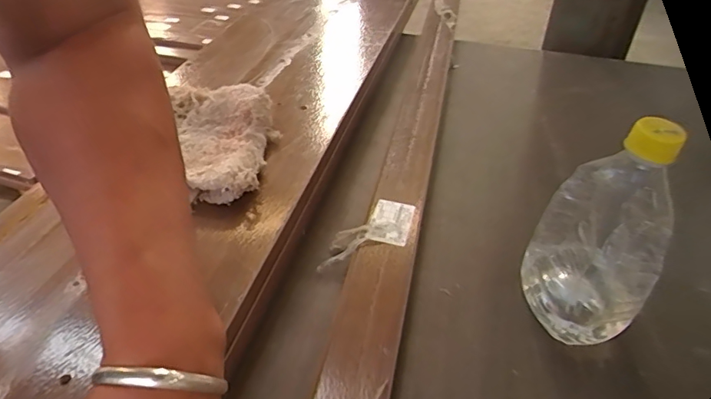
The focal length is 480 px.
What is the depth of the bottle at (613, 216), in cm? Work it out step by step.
Edges: (664, 118), (554, 339)
Physical span ≈ 19.6 cm
Span in the image = √((664 − 554)² + (339 − 118)²) = 247 px
Depth = focal length × physical span / span in the image = 480 × 19.6 / 247 = 38.1 cm
